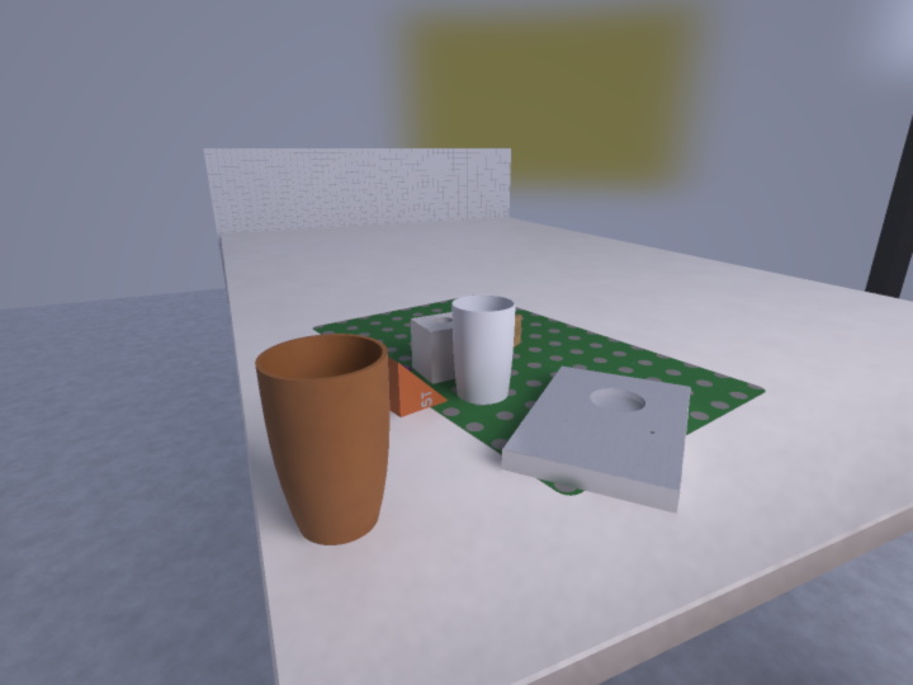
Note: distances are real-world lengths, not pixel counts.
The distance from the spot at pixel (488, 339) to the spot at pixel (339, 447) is 23.4 cm.
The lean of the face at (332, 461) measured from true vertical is 4 deg.
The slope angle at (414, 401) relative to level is 90 deg.
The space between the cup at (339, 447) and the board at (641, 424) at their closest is 10.1 cm.
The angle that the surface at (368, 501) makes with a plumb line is 10 deg.
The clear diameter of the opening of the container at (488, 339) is 6.2 cm.
